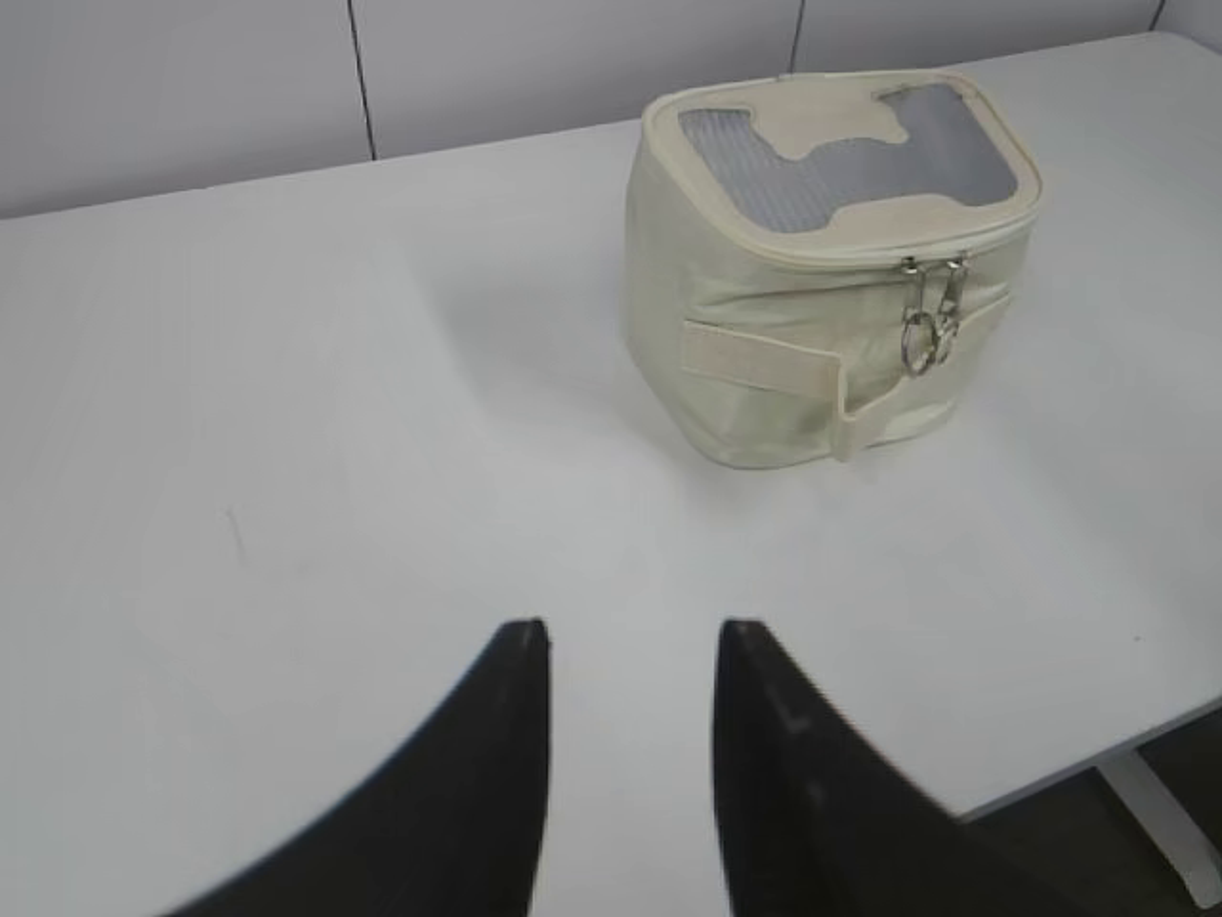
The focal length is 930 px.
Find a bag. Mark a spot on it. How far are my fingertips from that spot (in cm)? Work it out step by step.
Where the fingertips would meet: at (634, 685), depth: about 12.0 cm
Bag: at (829, 224), depth: about 39.4 cm
Forward = object depth - fingertip depth = 39.4 - 12.0 = 27.4 cm
Right of the fingertips: about 8.7 cm
Down from the fingertips: about -12.0 cm
Straight-line distance = sqrt(forward^2 + right^2 + down^2) = sqrt(27.4^2 + 8.7^2 + (-12.0)^2) = 31.2 cm
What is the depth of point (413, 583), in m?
0.428
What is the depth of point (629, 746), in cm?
37.9
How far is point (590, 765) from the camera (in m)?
0.372
